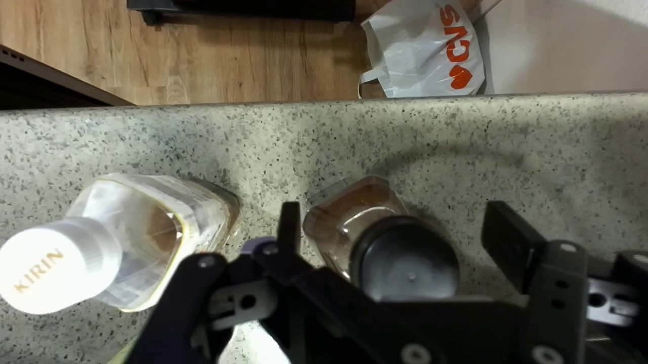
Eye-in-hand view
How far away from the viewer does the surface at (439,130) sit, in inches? In this image, the depth of the surface at (439,130) is roughly 14.1 inches.
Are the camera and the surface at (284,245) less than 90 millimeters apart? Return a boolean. False
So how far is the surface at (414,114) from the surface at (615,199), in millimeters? Going straight from the surface at (414,114) to the surface at (615,199) covers 223 millimeters.
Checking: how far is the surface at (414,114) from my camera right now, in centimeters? The distance from the camera to the surface at (414,114) is 35.6 centimeters.
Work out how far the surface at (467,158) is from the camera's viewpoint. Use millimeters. The distance from the camera to the surface at (467,158) is 361 millimeters.
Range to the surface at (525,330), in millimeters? The camera is separated from the surface at (525,330) by 76 millimeters.
